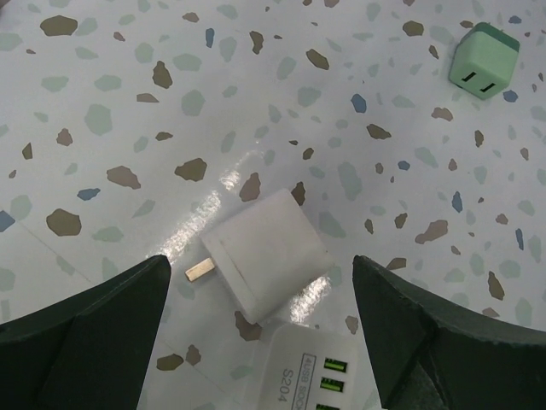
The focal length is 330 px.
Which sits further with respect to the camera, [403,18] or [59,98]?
[403,18]

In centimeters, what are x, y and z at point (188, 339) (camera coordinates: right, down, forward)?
(-5.1, 7.4, 18.6)

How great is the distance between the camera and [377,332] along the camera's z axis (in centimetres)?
11.4

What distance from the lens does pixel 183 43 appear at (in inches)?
9.02

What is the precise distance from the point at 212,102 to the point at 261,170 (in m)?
0.057

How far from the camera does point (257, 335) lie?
194 mm

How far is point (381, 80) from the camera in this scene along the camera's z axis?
25.9 cm

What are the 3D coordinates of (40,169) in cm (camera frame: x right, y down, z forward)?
(-13.7, -2.2, 19.0)

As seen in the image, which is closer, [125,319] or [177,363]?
[125,319]

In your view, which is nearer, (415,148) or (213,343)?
(213,343)

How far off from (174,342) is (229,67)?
0.181m

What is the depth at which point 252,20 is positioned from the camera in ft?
0.807

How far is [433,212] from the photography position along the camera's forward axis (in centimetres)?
24.1

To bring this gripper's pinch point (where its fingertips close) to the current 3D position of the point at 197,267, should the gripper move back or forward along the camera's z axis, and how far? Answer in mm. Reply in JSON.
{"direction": "forward", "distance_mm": 27}

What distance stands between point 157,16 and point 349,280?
8.76 inches

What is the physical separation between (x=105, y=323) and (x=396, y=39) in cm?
28.9

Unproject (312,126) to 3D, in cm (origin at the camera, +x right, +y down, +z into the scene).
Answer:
(2.4, -5.7, 23.6)

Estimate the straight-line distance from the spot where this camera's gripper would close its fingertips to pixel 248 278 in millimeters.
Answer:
26

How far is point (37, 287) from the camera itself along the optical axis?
0.175 meters

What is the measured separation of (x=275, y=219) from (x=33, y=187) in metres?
0.139

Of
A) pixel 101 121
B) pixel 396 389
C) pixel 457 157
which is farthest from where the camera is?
pixel 457 157

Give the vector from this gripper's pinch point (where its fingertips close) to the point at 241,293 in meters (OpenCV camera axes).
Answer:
(-0.010, 0.019, 0.020)

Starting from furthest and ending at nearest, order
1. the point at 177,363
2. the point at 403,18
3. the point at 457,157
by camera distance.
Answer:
the point at 403,18, the point at 457,157, the point at 177,363

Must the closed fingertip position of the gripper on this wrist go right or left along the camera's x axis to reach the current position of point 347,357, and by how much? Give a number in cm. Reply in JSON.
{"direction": "right", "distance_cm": 4.8}

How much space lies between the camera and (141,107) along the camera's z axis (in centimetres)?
21.2

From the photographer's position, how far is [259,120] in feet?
0.747

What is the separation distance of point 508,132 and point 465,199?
0.080m
